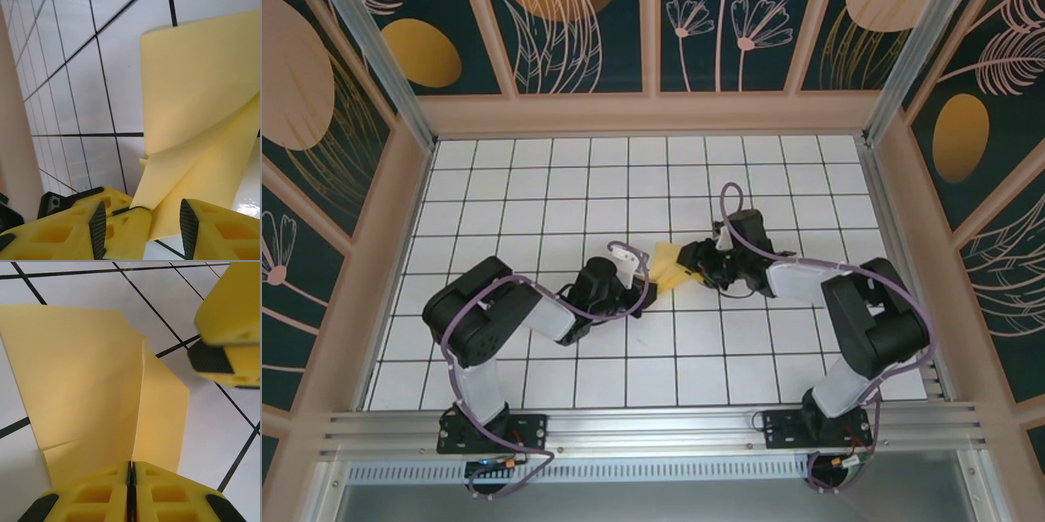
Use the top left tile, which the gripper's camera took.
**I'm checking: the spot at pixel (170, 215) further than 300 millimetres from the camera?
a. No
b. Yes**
a. No

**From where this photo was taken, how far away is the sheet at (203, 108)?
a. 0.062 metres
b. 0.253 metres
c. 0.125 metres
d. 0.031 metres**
c. 0.125 metres

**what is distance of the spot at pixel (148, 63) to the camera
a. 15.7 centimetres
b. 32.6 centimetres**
a. 15.7 centimetres

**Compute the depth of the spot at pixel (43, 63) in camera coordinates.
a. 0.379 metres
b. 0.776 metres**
a. 0.379 metres

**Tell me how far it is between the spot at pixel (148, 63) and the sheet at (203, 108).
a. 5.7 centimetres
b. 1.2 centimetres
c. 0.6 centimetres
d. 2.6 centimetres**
a. 5.7 centimetres

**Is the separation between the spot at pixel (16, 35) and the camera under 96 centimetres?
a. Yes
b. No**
a. Yes

